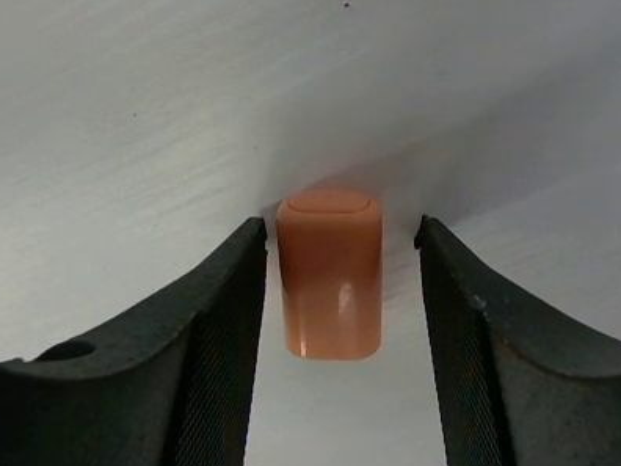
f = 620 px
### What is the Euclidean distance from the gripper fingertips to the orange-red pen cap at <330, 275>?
1.2 cm

